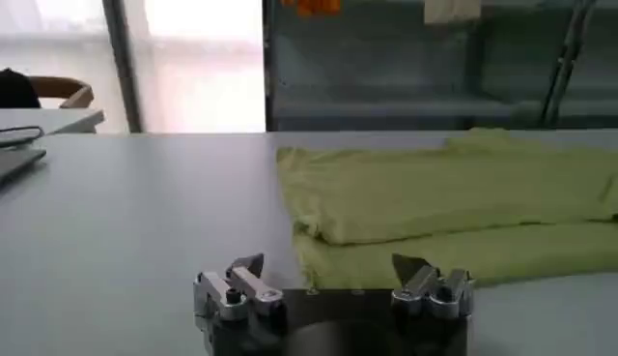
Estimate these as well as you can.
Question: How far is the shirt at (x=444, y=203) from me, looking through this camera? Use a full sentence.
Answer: The estimated depth of the shirt at (x=444, y=203) from the camera is 325 millimeters.

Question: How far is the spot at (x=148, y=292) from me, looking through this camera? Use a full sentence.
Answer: The estimated depth of the spot at (x=148, y=292) from the camera is 207 millimeters.

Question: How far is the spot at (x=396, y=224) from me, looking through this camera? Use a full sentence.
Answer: The estimated depth of the spot at (x=396, y=224) from the camera is 286 millimeters.

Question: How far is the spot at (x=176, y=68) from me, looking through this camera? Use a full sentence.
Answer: The estimated depth of the spot at (x=176, y=68) from the camera is 1533 millimeters.

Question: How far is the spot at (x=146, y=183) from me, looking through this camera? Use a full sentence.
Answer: The estimated depth of the spot at (x=146, y=183) from the camera is 358 millimeters.

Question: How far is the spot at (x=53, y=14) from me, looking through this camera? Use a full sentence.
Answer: The estimated depth of the spot at (x=53, y=14) from the camera is 1426 millimeters.

